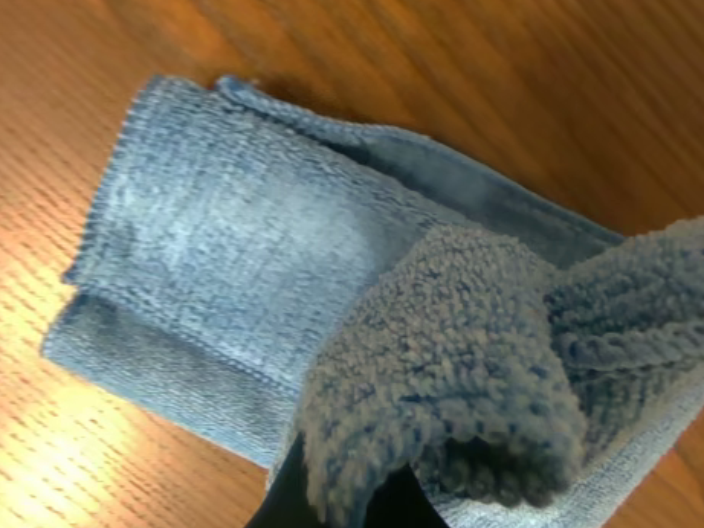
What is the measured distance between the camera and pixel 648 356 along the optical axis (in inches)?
4.06

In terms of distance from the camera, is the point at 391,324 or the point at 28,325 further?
the point at 28,325

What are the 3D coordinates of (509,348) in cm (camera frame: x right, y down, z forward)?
(2.5, 1.4, 8.0)

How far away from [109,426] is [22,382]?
1.24 inches

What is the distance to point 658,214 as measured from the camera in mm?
171

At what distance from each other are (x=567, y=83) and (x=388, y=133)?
62 millimetres

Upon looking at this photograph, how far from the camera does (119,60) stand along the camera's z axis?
5.81 inches

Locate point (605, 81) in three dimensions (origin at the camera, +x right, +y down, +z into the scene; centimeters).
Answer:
(8.3, -6.0, 16.3)

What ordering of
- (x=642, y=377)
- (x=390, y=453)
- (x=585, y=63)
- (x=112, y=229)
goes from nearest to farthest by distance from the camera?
(x=390, y=453) < (x=642, y=377) < (x=112, y=229) < (x=585, y=63)

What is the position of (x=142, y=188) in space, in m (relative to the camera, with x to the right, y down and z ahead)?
(-0.058, -0.021, 0.136)

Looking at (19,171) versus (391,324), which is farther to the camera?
(19,171)

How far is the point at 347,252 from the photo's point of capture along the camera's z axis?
0.145 metres

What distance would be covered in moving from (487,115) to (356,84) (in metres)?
0.044

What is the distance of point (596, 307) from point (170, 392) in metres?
0.122

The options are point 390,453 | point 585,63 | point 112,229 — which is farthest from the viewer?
point 585,63

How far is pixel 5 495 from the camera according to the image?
16.3cm

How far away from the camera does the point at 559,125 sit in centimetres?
16.4

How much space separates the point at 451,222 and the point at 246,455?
0.099 m

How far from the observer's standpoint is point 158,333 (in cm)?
15.1

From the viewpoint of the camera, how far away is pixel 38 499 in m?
0.164

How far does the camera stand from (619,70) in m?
0.163
